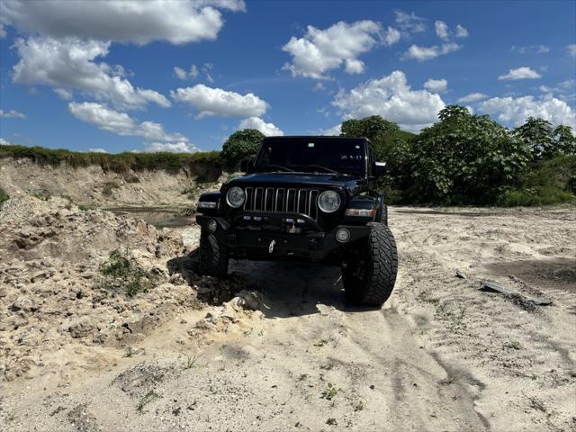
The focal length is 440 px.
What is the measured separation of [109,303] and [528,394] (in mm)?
3596

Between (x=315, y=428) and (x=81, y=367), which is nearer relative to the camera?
(x=315, y=428)

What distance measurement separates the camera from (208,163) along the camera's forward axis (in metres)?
29.6

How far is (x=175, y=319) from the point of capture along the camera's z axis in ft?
13.4

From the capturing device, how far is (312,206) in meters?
4.34

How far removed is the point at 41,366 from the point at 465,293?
4.38 m

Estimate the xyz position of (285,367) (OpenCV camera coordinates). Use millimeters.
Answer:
(-17, 1168, 3373)

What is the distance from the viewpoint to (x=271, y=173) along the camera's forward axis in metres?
5.17

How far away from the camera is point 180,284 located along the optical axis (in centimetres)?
471

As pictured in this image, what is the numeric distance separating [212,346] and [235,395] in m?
0.78

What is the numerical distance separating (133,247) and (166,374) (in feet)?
10.2

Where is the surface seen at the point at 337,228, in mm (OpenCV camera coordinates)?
(472, 117, 4211)

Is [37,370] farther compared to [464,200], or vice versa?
[464,200]

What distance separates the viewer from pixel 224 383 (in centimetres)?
309

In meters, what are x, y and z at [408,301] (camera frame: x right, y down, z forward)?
(1.38, 0.99, 5.04)

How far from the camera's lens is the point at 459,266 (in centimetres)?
658

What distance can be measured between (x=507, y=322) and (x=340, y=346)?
175 centimetres

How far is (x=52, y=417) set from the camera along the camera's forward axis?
2.73 metres

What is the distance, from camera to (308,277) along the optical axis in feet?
19.7

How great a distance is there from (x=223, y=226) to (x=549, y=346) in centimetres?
315

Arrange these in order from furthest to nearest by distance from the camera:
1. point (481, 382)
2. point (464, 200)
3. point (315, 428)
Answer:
1. point (464, 200)
2. point (481, 382)
3. point (315, 428)

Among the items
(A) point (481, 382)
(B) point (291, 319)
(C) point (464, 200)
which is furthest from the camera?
(C) point (464, 200)

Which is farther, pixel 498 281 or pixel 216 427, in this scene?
pixel 498 281
